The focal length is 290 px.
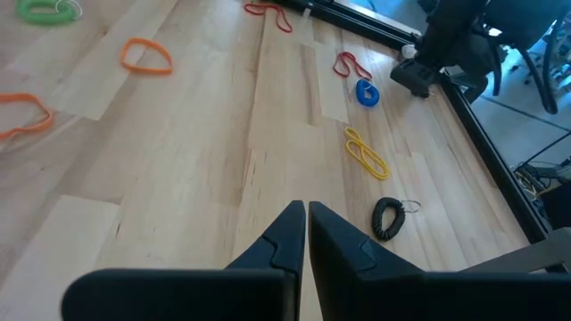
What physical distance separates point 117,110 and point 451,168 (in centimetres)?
43.4

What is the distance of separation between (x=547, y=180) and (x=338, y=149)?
9.020 ft

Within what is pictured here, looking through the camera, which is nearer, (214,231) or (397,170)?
(214,231)

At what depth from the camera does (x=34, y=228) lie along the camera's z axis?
0.629 ft

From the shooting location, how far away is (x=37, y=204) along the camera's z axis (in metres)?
0.20

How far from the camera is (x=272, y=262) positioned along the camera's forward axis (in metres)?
0.06

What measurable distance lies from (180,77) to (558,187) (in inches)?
105.98

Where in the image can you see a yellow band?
(365, 153)

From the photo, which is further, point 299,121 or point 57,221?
point 299,121

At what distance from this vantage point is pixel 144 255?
0.20m

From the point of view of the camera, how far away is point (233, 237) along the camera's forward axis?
0.778 feet

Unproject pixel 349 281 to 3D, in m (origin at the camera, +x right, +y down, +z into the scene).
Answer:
(0.014, 0.026, 0.062)

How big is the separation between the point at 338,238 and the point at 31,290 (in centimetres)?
20.1

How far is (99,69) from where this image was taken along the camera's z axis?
0.977ft

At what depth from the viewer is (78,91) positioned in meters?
0.27

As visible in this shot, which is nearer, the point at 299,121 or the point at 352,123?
the point at 299,121

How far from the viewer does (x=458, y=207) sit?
1.205 ft

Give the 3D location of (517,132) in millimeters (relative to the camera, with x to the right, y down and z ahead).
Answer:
(2306, -294, 2799)
